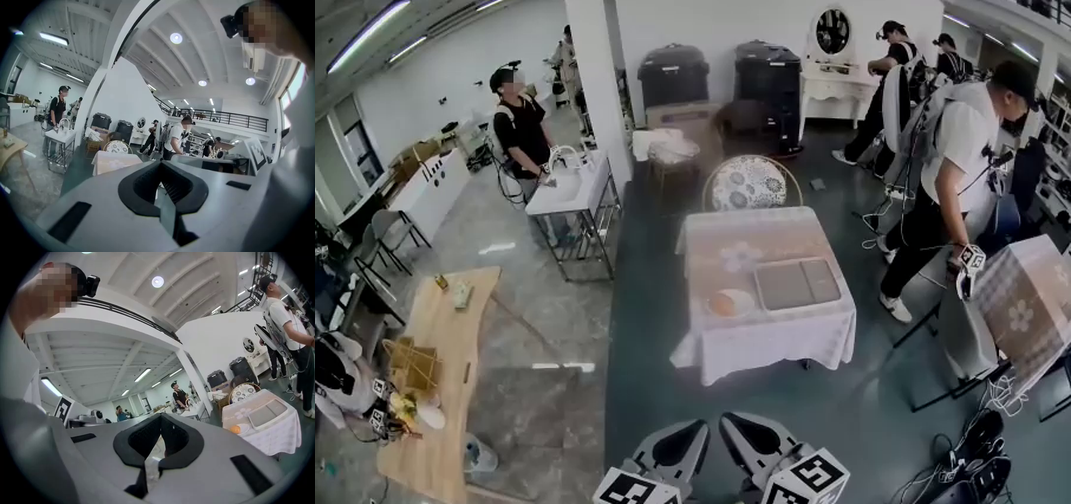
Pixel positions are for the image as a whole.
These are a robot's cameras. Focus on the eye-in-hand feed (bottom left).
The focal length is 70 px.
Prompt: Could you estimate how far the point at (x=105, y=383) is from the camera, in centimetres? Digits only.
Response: 275.4

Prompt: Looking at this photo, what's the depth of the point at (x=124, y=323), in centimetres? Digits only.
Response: 100.7

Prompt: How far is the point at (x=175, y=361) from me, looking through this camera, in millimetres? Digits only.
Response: 4047

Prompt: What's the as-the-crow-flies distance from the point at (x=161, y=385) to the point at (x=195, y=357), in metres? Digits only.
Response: 3.953

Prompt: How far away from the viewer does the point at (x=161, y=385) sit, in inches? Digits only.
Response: 246.2

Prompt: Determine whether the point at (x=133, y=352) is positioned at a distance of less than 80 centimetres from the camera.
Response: No

